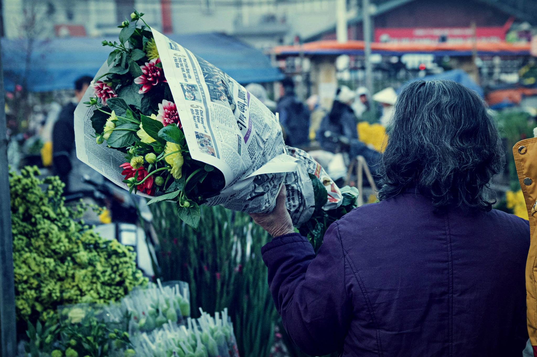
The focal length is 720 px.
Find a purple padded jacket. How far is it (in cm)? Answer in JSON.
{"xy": [406, 282], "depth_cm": 149.7}
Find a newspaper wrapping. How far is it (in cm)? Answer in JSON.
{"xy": [220, 139], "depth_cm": 153.6}
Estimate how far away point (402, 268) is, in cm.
150.3
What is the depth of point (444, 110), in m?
1.560
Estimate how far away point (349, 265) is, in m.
1.515
